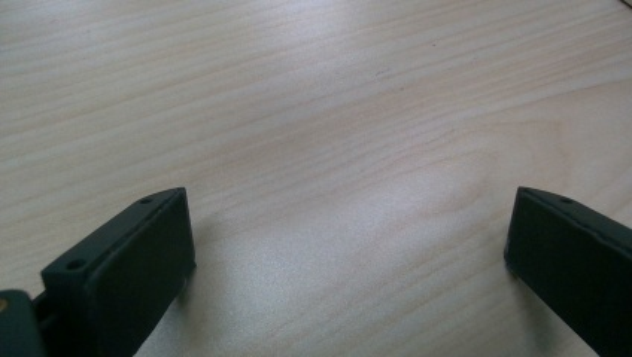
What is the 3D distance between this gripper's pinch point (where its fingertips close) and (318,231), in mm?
37

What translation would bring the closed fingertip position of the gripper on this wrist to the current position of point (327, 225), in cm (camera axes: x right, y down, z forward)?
(-0.5, 1.4, 3.4)

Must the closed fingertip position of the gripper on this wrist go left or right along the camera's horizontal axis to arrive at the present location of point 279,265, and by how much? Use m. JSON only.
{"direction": "left", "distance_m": 0.025}

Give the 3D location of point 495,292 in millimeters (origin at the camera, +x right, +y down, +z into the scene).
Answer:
(76, 48, 137)

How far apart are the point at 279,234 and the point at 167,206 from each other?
63 mm

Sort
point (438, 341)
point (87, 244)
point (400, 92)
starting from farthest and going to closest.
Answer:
point (400, 92) > point (438, 341) > point (87, 244)

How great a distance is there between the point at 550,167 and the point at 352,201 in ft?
0.339

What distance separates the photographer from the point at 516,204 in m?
0.108

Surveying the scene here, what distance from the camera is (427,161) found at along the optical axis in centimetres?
16.2

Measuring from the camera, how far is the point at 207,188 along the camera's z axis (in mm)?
153

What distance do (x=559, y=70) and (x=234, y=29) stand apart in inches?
7.63

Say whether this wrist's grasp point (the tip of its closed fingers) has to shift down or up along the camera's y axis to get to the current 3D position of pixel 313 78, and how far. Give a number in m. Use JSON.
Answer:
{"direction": "up", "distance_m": 0.064}

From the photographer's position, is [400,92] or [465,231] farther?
[400,92]

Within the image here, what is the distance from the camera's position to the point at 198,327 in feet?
0.421

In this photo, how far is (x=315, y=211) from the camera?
0.491 ft

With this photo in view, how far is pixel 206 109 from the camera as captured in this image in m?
0.170

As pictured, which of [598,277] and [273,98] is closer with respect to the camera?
[598,277]

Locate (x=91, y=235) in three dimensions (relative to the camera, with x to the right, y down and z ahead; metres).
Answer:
(-0.051, 0.013, 0.073)

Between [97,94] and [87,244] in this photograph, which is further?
[97,94]

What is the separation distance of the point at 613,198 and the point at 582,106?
0.180 feet

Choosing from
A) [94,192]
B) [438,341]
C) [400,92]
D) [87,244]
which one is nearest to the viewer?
[87,244]

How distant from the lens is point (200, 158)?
0.159 metres

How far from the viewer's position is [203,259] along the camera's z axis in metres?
0.139

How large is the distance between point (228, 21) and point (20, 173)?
0.135 m

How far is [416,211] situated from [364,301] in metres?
0.047

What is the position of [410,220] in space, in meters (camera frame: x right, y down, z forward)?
(0.043, 0.019, 0.149)

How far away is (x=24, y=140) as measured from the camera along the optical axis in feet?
0.524
